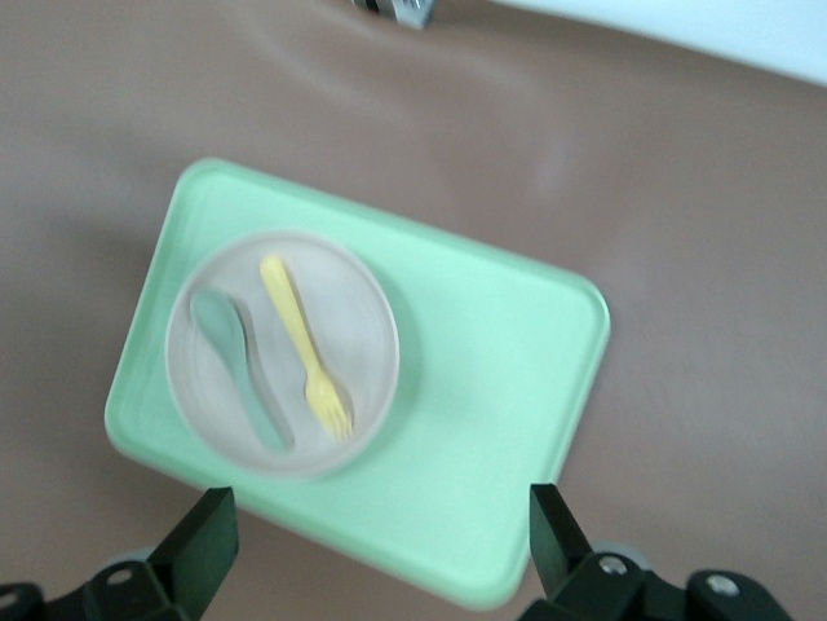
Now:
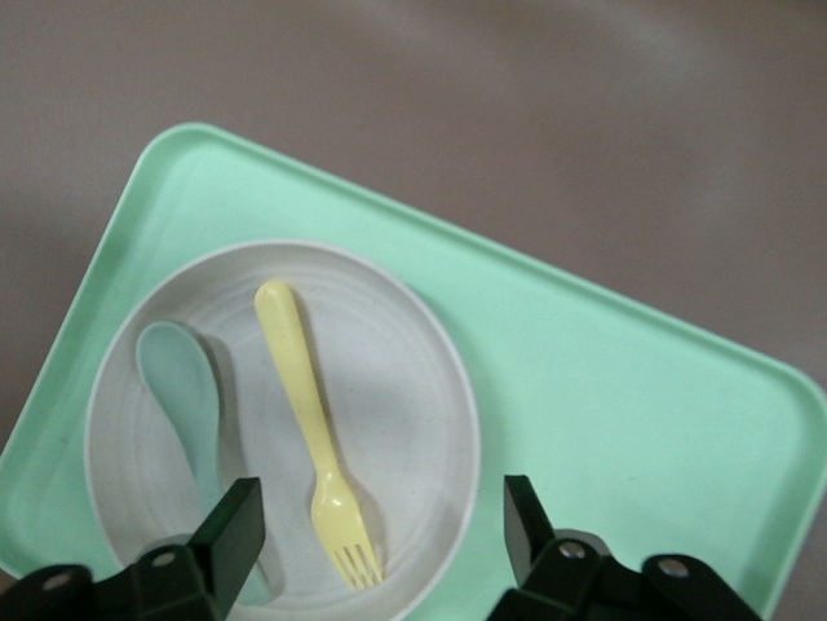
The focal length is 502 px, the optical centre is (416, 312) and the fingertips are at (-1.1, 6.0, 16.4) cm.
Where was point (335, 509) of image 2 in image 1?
[320, 393]
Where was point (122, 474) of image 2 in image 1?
[190, 385]
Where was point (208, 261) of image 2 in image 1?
[228, 249]
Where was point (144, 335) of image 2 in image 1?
[193, 298]
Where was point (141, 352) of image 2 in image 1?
[193, 309]
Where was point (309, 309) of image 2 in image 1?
[293, 273]
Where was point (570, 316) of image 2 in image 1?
[453, 260]
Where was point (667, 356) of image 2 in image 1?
[512, 279]
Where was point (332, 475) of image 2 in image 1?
[316, 372]
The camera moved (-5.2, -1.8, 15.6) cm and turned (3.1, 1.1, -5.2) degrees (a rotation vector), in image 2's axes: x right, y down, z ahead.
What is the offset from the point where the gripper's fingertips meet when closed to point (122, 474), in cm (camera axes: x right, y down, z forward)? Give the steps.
Match in image 1: (190, 385)
Lens distortion: small
Corrected for the turn = (190, 385) rotated by (-3.1, -1.1, 5.2) degrees = (169, 392)
Shift in y = 392 − 474 = -82 px
Pixels from centre = 392 − 312 = 80 px
Depth = (focal length × move down − pixels from centre × move ahead) ÷ shift = (502 × (-1.8) − 80 × 15.6) ÷ (-82) = (-903.6 − 1248) ÷ (-82) = -2151.6 ÷ (-82) = 26.2 cm
Right of the camera ≈ -15.6 cm
Down from the camera ≈ 8.5 cm
Offset = (right, down, depth) − fingertips = (-15.6, 8.5, 26.2) − (-1.1, 6.0, 16.4) = (-14.5, 2.5, 9.8) cm
Would closing now pinch that exact spot? no
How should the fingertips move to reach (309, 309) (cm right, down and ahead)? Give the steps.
Match in image 1: (293, 273)
Lens distortion: small
Corrected for the turn = (293, 273) rotated by (-3.1, -1.1, 5.2) degrees = (286, 289)
Shift in x = 286 − 309 = -23 px
Pixels from centre = 286 − 416 = -130 px
Depth = (focal length × move right − pixels from centre × move ahead) ÷ shift = (502 × (-5.2) − (-130) × 15.6) ÷ (-23) = (-2610.4 − (-2028)) ÷ (-23) = -582.4 ÷ (-23) = 25.3 cm
Right of the camera = (x − centre x) × depth ÷ focal length = (309 − 416) × 25.3 ÷ 502 = -5.4 cm
Down from the camera = (y − centre y) × depth ÷ focal length = (309 − 312) × 25.3 ÷ 502 = -0.2 cm
Offset = (right, down, depth) − fingertips = (-5.4, -0.2, 25.3) − (-1.1, 6.0, 16.4) = (-4.3, -6.2, 8.9) cm
Would closing now pinch that exact spot? no
